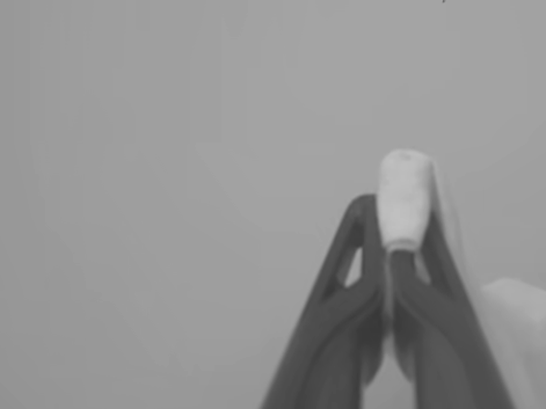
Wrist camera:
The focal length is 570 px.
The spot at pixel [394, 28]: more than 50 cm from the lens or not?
no

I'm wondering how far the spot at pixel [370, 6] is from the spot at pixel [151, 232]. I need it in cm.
19.1

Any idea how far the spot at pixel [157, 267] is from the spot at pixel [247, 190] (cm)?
6.8

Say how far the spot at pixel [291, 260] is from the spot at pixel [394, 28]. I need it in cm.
15.6

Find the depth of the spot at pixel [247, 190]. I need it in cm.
34.0

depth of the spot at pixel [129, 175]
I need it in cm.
35.1

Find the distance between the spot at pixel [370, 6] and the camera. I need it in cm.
35.1

